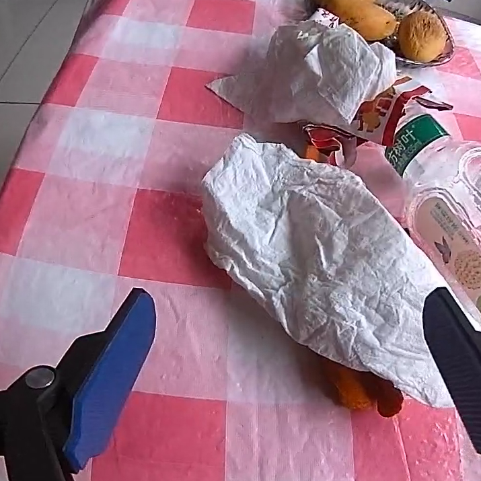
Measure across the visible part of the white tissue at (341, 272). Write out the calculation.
Actual span ≈ 6.8 cm
Opposite edges: (286, 330), (394, 219)
Span in the image = √((394 − 286)² + (330 − 219)²) = 155 px
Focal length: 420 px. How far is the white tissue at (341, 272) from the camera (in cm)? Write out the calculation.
Distance = focal length × actual span ÷ span in the image = 420 × 6.8 ÷ 155 = 18.4 cm
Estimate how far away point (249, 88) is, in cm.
28.3
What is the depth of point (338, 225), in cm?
18.7
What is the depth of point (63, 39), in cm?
95.3
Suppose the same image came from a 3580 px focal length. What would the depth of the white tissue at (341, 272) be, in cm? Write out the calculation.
Distance = focal length × actual span ÷ span in the image = 3580 × 6.8 ÷ 155 = 157.1 cm
